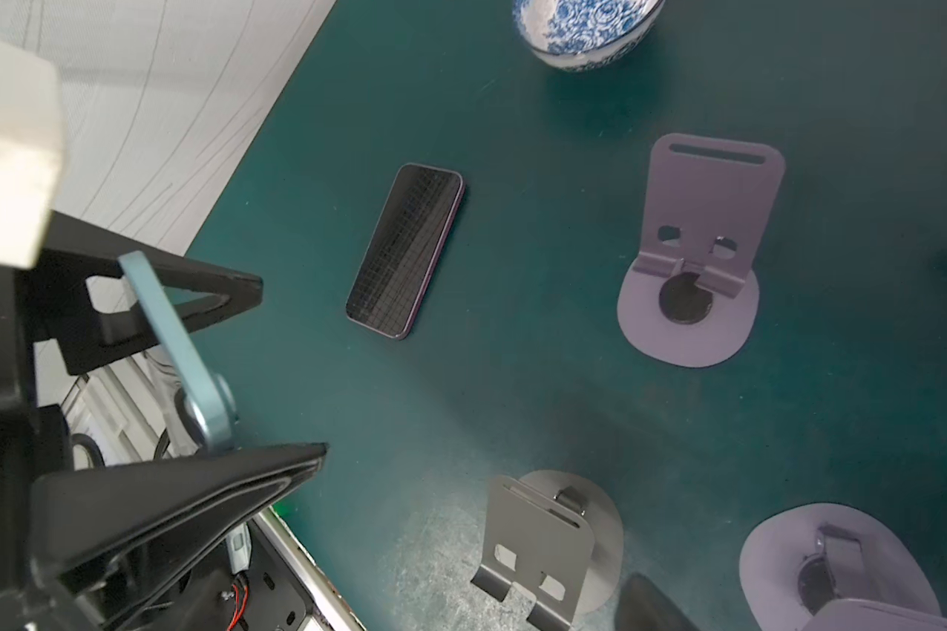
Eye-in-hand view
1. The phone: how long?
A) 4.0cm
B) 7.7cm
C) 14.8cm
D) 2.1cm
C) 14.8cm
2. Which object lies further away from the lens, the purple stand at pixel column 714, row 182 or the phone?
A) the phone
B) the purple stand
A) the phone
